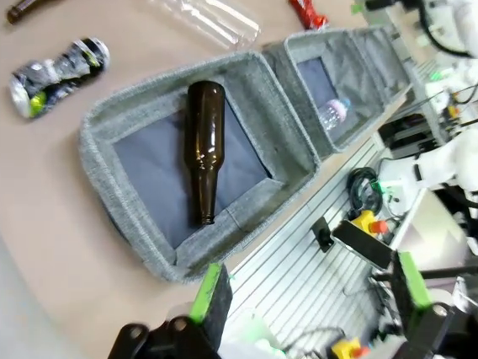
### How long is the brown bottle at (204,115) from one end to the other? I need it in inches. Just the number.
7.7

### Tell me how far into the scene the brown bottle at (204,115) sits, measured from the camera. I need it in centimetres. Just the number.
39.9

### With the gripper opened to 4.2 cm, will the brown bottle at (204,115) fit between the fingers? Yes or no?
no

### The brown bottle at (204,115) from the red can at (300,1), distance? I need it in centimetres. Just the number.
47.8

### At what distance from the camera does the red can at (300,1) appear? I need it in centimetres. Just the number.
65.8

